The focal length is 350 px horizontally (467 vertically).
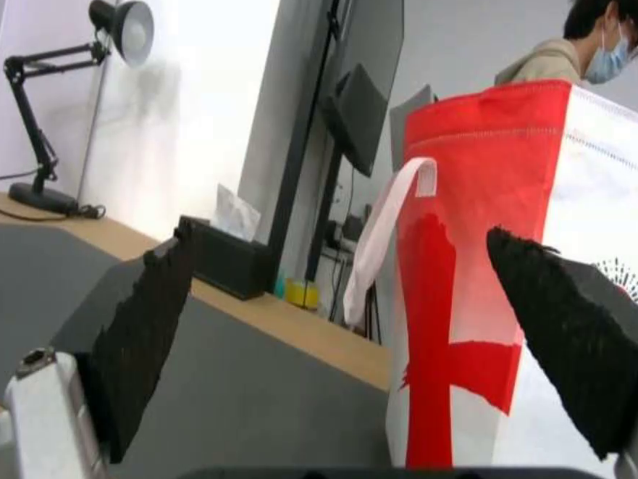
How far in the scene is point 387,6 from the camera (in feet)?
4.086

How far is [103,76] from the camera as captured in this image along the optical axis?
1119 millimetres

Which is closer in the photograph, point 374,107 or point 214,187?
point 214,187

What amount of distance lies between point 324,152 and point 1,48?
114.1 cm

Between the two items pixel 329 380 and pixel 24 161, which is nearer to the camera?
pixel 329 380

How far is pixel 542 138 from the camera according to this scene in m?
0.190

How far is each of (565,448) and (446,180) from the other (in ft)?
0.439

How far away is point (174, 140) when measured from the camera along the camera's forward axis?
105.1 cm

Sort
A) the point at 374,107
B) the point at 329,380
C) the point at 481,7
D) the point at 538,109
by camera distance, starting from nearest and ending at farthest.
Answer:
the point at 538,109
the point at 329,380
the point at 374,107
the point at 481,7

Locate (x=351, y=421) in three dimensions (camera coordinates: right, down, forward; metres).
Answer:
(0.040, 0.166, 0.429)

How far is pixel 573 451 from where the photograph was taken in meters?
0.198

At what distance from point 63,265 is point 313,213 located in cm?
101.6

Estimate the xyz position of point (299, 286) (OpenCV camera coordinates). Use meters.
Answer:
(-0.065, 0.119, 1.197)

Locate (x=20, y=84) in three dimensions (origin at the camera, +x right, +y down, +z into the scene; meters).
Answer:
(-0.787, -0.307, 0.921)

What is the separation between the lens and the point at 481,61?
263.4 cm

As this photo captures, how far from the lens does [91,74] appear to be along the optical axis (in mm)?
1092

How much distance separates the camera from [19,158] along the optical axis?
3.719ft

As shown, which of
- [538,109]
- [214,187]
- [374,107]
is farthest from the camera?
[374,107]

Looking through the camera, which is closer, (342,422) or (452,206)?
(452,206)

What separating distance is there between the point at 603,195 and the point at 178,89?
1.081 metres

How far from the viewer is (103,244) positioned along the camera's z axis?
32.30 inches

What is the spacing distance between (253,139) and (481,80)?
2.278 meters

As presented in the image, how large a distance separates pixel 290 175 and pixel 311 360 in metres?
0.613
